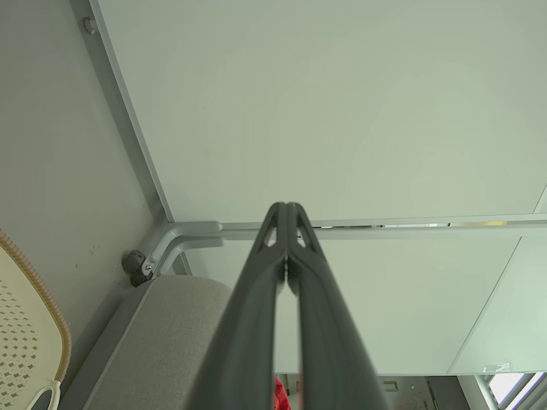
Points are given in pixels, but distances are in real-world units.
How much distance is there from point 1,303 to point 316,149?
69.2 centimetres

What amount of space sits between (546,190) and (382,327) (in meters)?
0.805

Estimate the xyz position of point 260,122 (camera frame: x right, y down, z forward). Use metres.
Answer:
(-0.033, -0.216, 0.722)

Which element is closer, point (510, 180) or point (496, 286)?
point (510, 180)

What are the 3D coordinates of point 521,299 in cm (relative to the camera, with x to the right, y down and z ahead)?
(97.3, 37.2, 105.3)

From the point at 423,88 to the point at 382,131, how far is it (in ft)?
0.440

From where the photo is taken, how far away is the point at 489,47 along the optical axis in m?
0.576

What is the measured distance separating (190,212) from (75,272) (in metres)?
0.363

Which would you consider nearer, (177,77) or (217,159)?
(177,77)

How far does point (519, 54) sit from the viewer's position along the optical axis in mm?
578

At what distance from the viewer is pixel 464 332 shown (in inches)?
47.64

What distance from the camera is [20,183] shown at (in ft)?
1.658

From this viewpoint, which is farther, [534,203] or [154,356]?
[534,203]

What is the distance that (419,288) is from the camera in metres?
1.061

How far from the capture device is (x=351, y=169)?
2.571 ft

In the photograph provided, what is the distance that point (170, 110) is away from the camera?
0.719 metres

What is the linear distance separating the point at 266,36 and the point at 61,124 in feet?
1.596

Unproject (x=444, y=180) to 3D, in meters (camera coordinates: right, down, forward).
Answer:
(0.489, -0.070, 0.782)

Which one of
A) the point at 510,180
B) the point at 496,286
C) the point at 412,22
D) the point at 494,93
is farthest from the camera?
the point at 496,286

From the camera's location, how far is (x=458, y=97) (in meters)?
0.644

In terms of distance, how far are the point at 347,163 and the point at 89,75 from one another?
69.9 centimetres

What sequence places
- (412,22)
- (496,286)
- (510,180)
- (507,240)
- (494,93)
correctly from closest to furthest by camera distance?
(412,22)
(494,93)
(510,180)
(507,240)
(496,286)

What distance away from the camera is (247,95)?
0.681m
